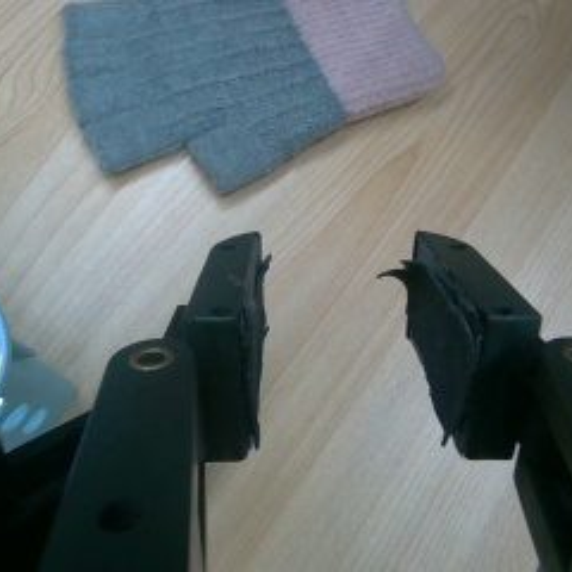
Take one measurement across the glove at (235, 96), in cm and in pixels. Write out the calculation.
True size ≈ 14.8 cm
Edge pixels: (70, 96), (418, 96)
Size in the image = 418 − 70 = 348 px
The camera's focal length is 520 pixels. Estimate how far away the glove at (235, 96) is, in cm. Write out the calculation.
Depth = focal length × true size / size in the image = 520 × 14.8 / 348 = 22.1 cm
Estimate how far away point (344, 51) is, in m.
0.23
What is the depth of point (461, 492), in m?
0.18
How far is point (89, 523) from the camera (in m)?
0.05
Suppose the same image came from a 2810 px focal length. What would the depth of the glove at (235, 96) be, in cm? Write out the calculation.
Depth = focal length × true size / size in the image = 2810 × 14.8 / 348 = 119.5 cm
